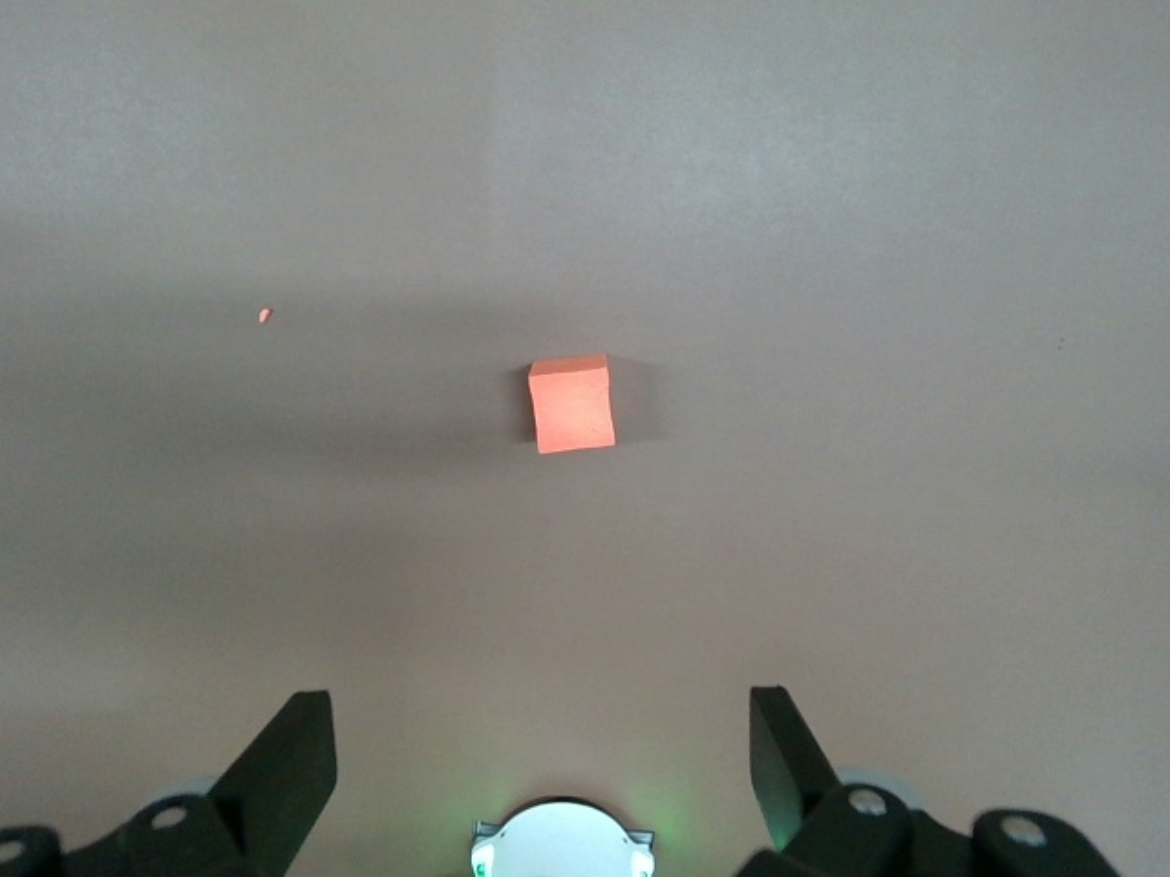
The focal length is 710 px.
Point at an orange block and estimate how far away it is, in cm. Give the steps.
Position in the image: (571, 388)
Endpoints: (535, 407), (608, 400)
Span in the image = √((608 − 535)² + (407 − 400)²) = 73 px
True span ≈ 5.6 cm
Depth = focal length × true span / span in the image = 710 × 5.6 / 73 = 54.5 cm
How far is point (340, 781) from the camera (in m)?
0.73
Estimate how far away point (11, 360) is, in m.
0.60
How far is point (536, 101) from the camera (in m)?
0.54
